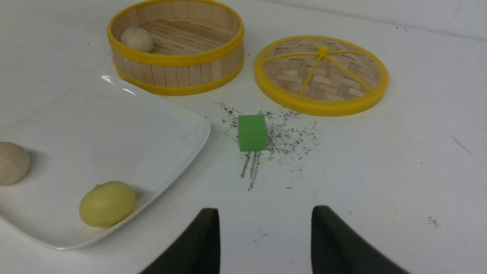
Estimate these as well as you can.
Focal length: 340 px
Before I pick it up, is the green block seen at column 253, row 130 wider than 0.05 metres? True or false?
false
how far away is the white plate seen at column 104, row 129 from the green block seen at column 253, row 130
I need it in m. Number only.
0.204
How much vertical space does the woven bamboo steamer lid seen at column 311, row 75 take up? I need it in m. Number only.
0.041
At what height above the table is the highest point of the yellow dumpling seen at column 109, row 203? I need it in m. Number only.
0.047
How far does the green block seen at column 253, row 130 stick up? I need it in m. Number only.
0.035
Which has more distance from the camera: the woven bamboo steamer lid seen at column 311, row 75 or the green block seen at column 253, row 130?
woven bamboo steamer lid
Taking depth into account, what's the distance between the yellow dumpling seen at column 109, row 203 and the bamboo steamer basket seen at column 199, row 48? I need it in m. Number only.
0.335
